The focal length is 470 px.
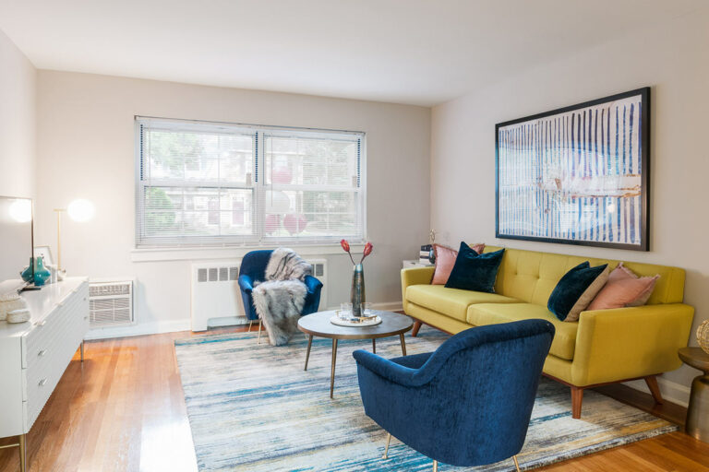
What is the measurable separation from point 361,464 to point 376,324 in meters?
1.10

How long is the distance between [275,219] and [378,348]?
6.41ft

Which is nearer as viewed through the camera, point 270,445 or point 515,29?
point 270,445

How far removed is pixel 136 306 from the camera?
4.61m

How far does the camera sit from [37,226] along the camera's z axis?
430 cm

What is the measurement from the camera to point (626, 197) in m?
3.40

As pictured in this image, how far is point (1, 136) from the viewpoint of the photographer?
3.38 metres

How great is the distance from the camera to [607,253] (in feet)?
11.7

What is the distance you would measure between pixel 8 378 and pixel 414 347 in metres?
3.00

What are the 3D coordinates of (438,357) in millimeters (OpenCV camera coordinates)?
(319, 458, 1777)

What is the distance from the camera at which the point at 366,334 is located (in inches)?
119

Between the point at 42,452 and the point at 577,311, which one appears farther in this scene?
the point at 577,311

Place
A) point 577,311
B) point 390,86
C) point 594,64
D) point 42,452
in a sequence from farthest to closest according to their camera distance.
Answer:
point 390,86
point 594,64
point 577,311
point 42,452

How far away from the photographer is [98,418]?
9.16 ft

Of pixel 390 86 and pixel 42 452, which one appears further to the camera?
pixel 390 86

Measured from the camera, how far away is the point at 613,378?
2.82 metres

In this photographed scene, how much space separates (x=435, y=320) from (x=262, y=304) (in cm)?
154

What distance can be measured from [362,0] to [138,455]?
9.31ft

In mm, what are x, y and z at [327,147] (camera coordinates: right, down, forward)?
(-315, -1030, 5445)

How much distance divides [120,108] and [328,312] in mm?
2873

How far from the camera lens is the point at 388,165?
5.65 m

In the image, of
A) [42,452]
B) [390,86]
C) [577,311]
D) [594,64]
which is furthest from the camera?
[390,86]

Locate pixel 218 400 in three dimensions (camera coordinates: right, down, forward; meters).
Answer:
(-0.88, 1.07, 3.05)
